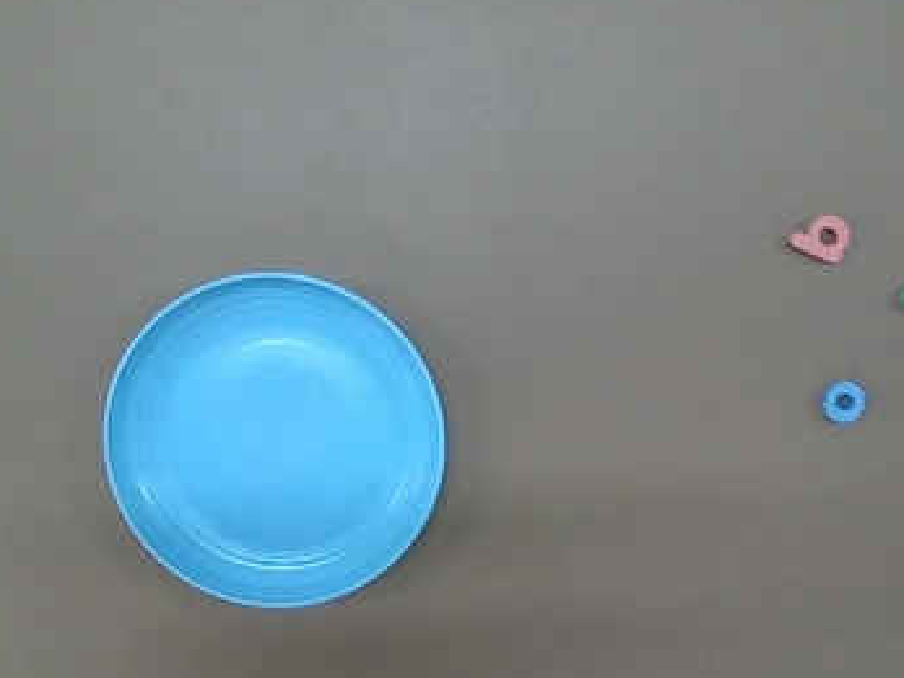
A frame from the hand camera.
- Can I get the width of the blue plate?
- Approximately 19.7 centimetres.
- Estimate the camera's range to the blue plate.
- It's 60.2 centimetres away.
